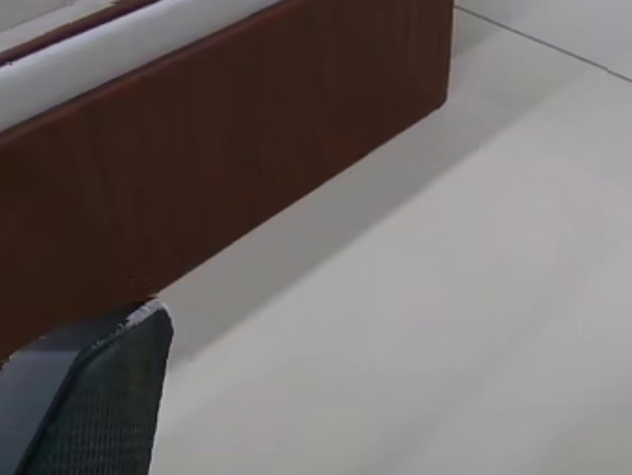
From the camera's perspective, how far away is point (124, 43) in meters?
0.136

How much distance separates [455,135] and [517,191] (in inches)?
1.13

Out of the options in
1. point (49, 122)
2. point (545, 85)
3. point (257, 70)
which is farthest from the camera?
point (545, 85)

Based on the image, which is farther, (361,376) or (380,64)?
(380,64)

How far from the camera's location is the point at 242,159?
0.167 m

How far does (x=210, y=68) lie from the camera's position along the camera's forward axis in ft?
0.488

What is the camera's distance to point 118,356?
0.266 feet

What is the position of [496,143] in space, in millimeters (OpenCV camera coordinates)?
(51, -26, 203)

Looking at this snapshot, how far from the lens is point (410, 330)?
15.7 centimetres

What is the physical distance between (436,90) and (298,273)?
0.076m

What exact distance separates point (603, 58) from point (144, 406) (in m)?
0.194

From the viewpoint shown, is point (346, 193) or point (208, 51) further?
point (346, 193)

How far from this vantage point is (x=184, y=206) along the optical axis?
16.1cm

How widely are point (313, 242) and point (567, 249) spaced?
0.061 meters

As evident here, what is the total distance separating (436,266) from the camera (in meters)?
0.170

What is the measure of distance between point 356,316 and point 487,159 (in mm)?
65

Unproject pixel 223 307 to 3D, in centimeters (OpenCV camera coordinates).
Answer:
(-2.1, 1.6, 16.6)

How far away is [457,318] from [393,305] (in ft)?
0.048

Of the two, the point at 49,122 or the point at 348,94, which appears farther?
the point at 348,94

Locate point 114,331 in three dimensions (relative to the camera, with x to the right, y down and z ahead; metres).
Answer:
(-0.022, 0.011, 0.083)

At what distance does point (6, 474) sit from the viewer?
6.0 centimetres

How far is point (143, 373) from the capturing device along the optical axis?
9.1 cm

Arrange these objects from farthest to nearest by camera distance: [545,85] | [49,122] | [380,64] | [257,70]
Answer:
1. [545,85]
2. [380,64]
3. [257,70]
4. [49,122]
